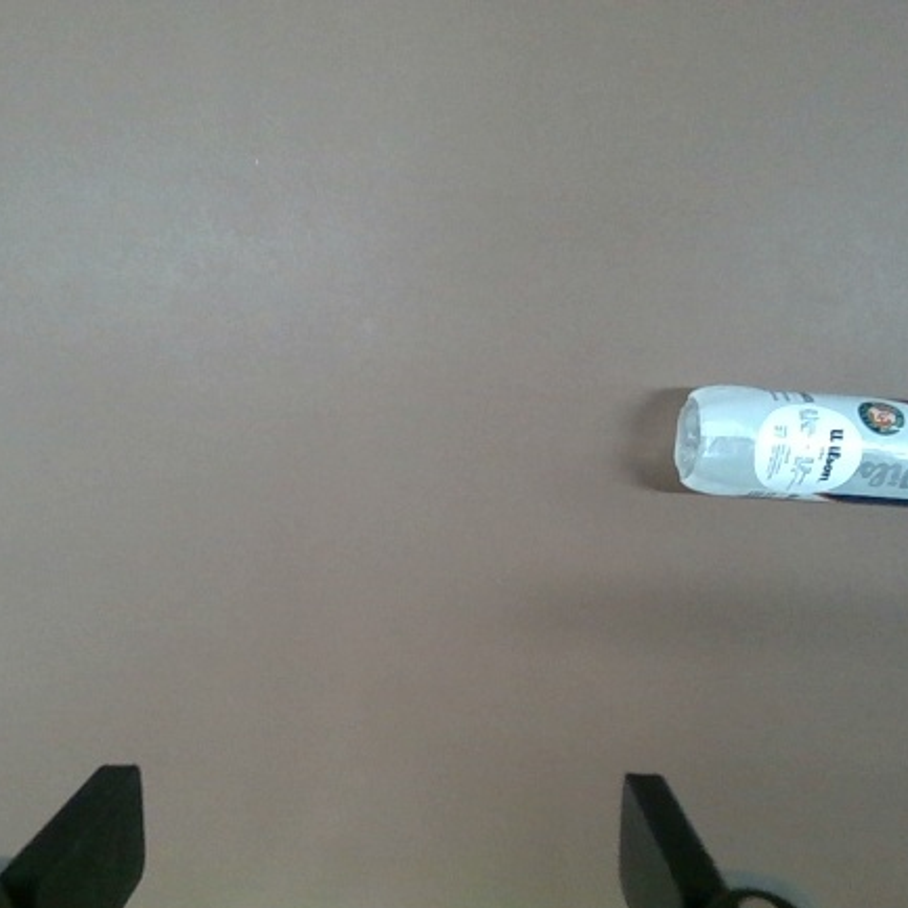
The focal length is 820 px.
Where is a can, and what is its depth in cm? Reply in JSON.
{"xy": [747, 441], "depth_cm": 52.6}
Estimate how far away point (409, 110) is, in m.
0.559
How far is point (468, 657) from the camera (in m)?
0.636
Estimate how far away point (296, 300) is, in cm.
58.7
